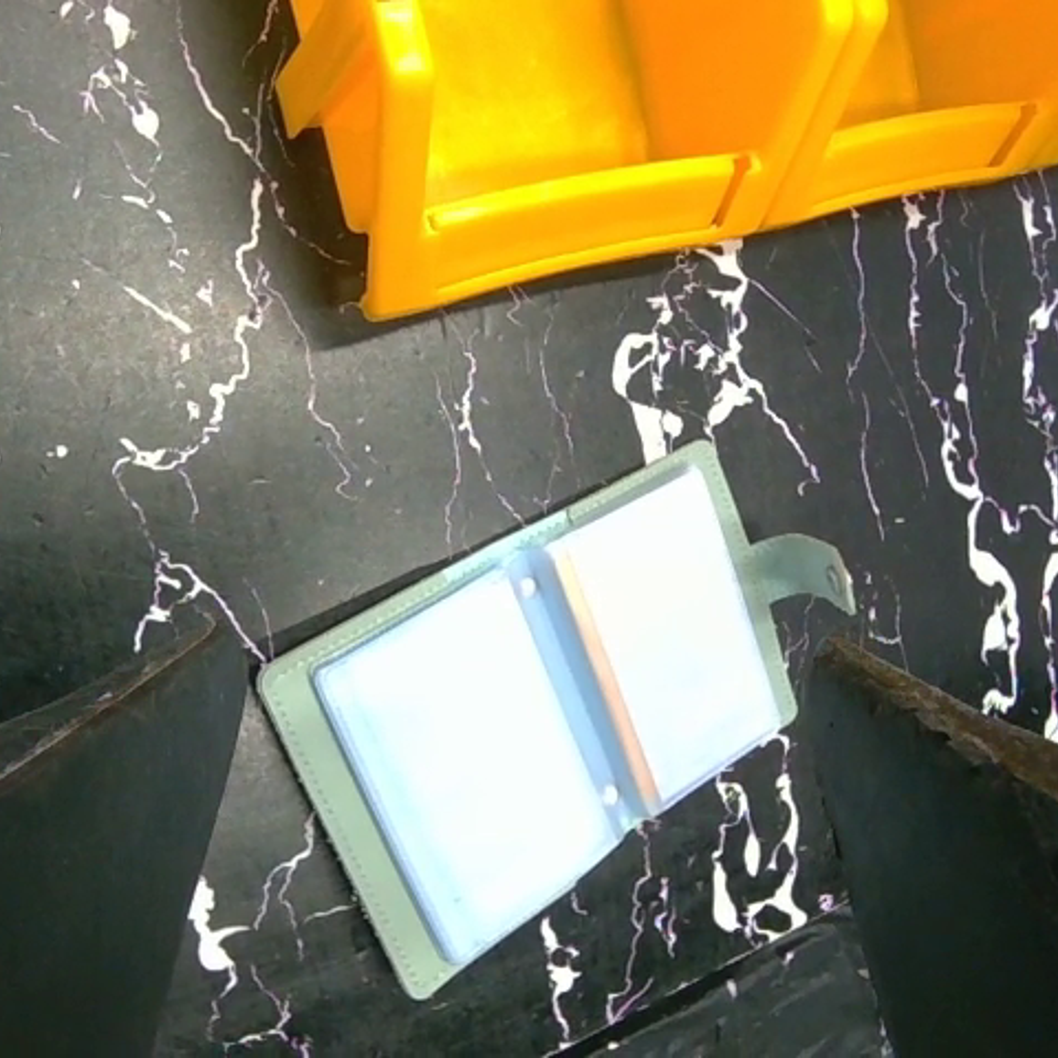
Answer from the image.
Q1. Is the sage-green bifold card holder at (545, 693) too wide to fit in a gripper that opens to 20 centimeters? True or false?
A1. False

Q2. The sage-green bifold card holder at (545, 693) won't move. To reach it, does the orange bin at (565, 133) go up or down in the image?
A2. Down

